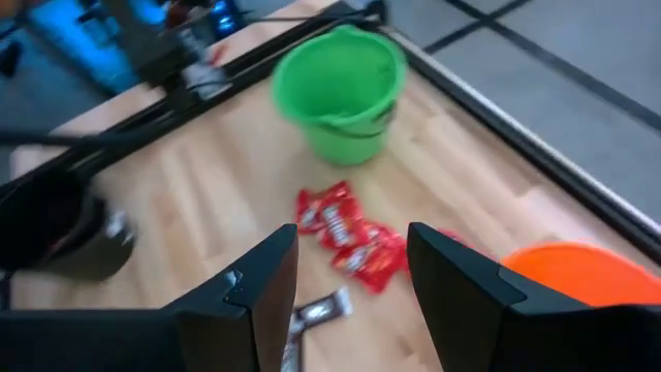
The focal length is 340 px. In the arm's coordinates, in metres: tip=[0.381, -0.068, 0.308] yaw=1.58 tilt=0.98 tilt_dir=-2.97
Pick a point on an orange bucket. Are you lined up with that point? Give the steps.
Orange bucket: pixel (574, 268)
Where the gripper would land, going straight down: (406, 358)
Gap right in the picture ≈ 0.159 m
Gap up in the picture ≈ 0.058 m
Picture right, in the arm's axes = (cos(yaw), sin(yaw)) = (cos(1.58), sin(1.58)) = (-0.009, 1.000)
Picture up, in the arm's axes = (-sin(yaw), cos(yaw)) = (-1.000, -0.009)
Move = gap right × picture right + gap up × picture up = 0.159 × (-0.009, 1.000) + 0.058 × (-1.000, -0.009) = (-0.059, 0.158) m
Goal = tip + move = (0.381, -0.068) + (-0.059, 0.158) = (0.322, 0.090) m
Length of the move = √((-0.059)² + 0.158²) = 0.169 m
Lined up (within 0.02 m)? 0.169 ≥ 0.02, so no
